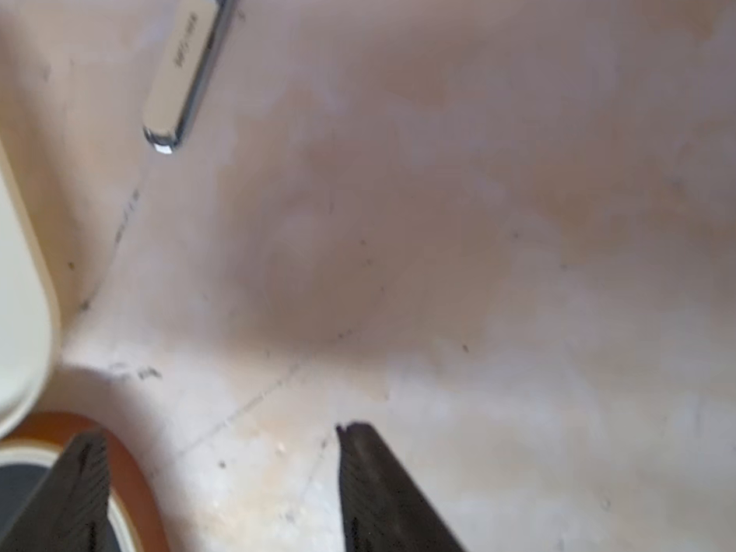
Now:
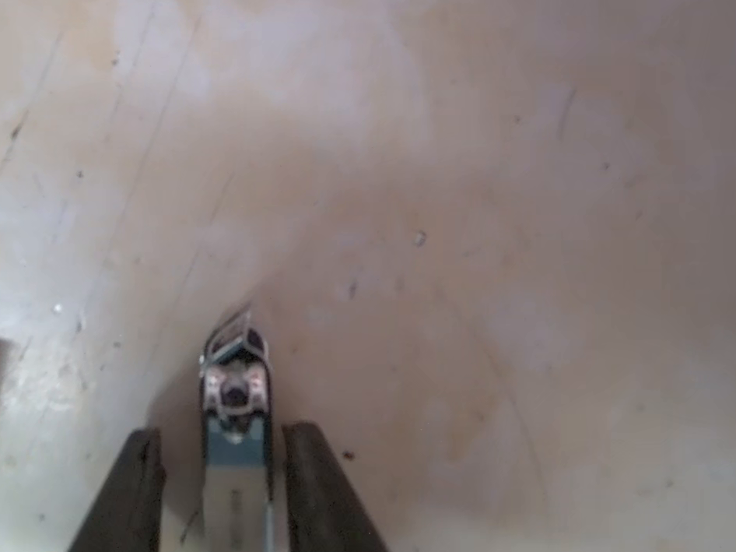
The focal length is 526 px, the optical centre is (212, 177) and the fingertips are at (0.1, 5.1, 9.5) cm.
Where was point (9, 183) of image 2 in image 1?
[321, 477]
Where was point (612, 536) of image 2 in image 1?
out of view
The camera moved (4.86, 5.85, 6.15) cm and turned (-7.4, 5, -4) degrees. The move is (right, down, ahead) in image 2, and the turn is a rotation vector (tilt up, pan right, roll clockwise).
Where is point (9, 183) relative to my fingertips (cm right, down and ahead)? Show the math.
Match in image 1: (321, 477)
Lens distortion: small
With the camera's turn undone = (321, 477) rotated by (7.4, -5, 4) degrees = (251, 394)
Parallax in x = 251 − 9 = 242 px
Pixels from centre = 251 − 212 = 39 px
Depth = (focal length × move right − pixels from centre × move ahead) / parallax = (526 × 4.86 − 39 × 6.15) / 242 = (2556.36 − 239.85) / 242 = 2316.51 / 242 = 9.6 cm
Right of the camera = (x − centre x) × depth / focal length = (9 − 212) × 9.6 / 526 = -3.7 cm
Down from the camera = (y − centre y) × depth / focal length = (183 − 177) × 9.6 / 526 = 0.1 cm
Offset = (right, down, depth) − fingertips = (-3.7, 0.1, 9.6) − (0.1, 5.1, 9.5) = (-3.8, -5.0, 0.1) cm
Between the fingers? no
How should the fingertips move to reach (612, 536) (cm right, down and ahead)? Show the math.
Match in image 1: out of view, so can't triangulate
Depth ≈ 10.2 cm
Right of the camera ≈ 7.8 cm
Down from the camera ≈ 6.5 cm
Offset = (right, down, depth) − fingertips = (7.8, 6.5, 10.2) − (0.1, 5.1, 9.5) = (7.7, 1.4, 0.7) cm
Between the fingers? no
